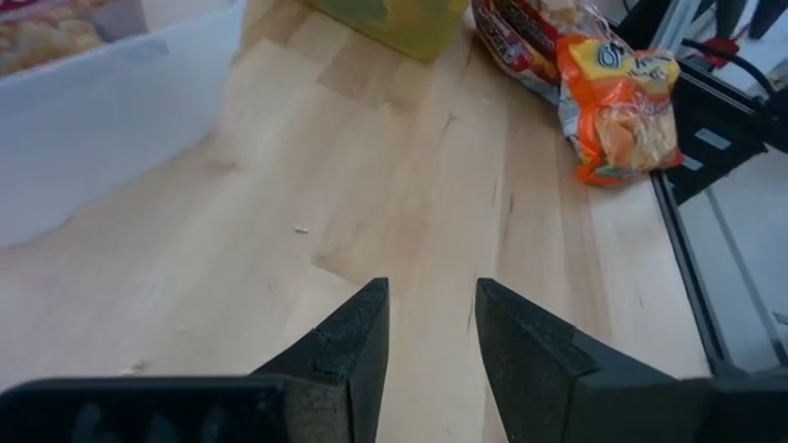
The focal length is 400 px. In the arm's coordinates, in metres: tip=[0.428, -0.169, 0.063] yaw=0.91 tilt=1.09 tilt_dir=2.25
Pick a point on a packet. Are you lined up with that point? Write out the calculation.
Packet: at (619, 79)
Spot straight below the gripper: (359, 369)
Gap right in the picture ≈ 0.151 m
Gap up in the picture ≈ 0.196 m
Picture right, in the arm's axes = (cos(yaw), sin(yaw)) = (cos(0.91), sin(0.91)) = (0.614, 0.790)
Picture up, in the arm's axes = (-sin(yaw), cos(yaw)) = (-0.790, 0.614)
Move = gap right * picture right + gap up * picture up = 0.151 * (0.614, 0.790) + 0.196 * (-0.790, 0.614) = (-0.062, 0.240) m
Target = tip + move = (0.428, -0.169) + (-0.062, 0.240) = (0.366, 0.071) m
Length of the move = sqrt((-0.062)^2 + 0.240^2) = 0.248 m
Lined up (within 0.02 m)? 0.248 >= 0.02, so no
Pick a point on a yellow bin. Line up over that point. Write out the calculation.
Yellow bin: at (409, 23)
Spot straight below the gripper: (359, 369)
Gap right in the picture ≈ 0.012 m
Gap up in the picture ≈ 0.245 m
Picture right, in the arm's axes = (cos(yaw), sin(yaw)) = (cos(0.91), sin(0.91)) = (0.614, 0.790)
Picture up, in the arm's axes = (-sin(yaw), cos(yaw)) = (-0.790, 0.614)
Move = gap right * picture right + gap up * picture up = 0.012 * (0.614, 0.790) + 0.245 * (-0.790, 0.614) = (-0.186, 0.160) m
Target = tip + move = (0.428, -0.169) + (-0.186, 0.160) = (0.242, -0.009) m
Length of the move = sqrt((-0.186)^2 + 0.160^2) = 0.245 m
Lined up before moving (within 0.02 m)? 0.245 >= 0.02, so no
